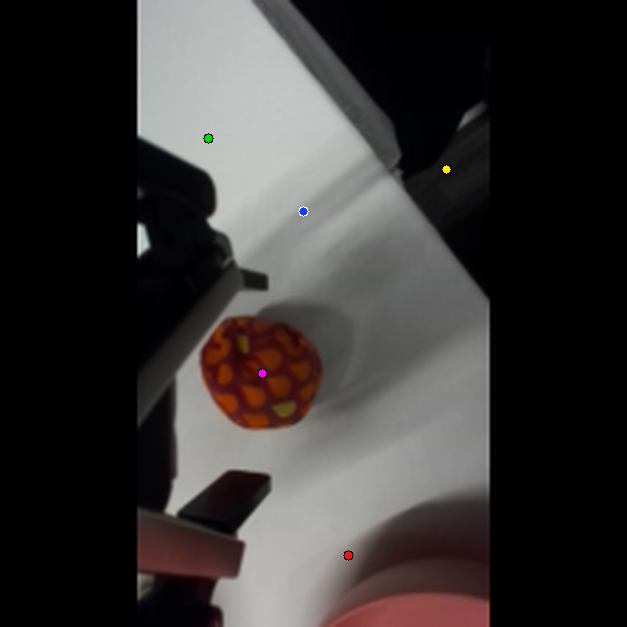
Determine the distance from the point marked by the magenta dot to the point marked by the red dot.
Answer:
12.7 cm
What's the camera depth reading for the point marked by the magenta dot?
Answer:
17.4 cm
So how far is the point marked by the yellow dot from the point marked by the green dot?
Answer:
102.3 cm
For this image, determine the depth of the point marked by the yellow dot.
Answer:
107.2 cm
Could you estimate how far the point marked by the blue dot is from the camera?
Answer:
22.3 cm
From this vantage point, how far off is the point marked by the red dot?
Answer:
20.2 cm
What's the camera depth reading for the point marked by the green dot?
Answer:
24.9 cm
